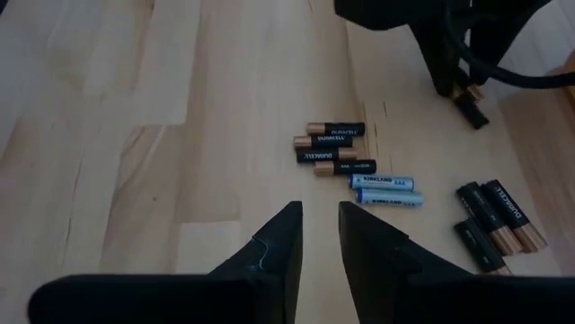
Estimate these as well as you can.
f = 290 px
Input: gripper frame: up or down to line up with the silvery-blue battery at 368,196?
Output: Down
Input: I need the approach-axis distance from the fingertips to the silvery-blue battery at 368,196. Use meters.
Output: Around 0.080 m
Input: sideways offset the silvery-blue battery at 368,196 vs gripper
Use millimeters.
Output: Right: 42 mm
